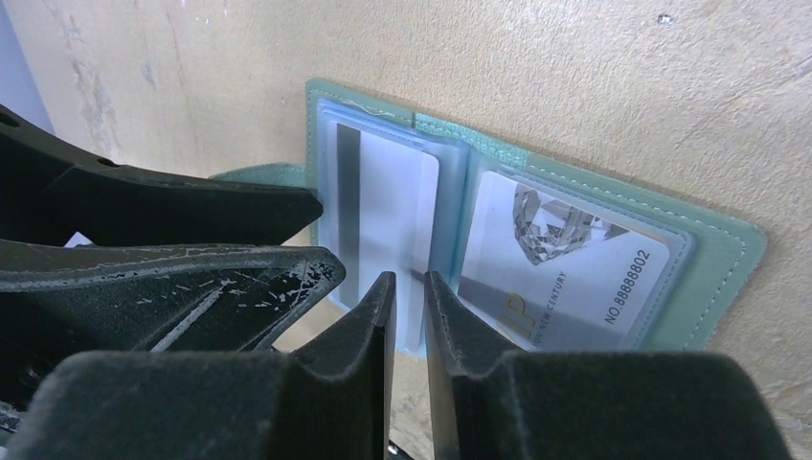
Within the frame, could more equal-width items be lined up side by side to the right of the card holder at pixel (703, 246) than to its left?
No.
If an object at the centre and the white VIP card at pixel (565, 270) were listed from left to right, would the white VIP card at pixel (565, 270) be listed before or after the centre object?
After.
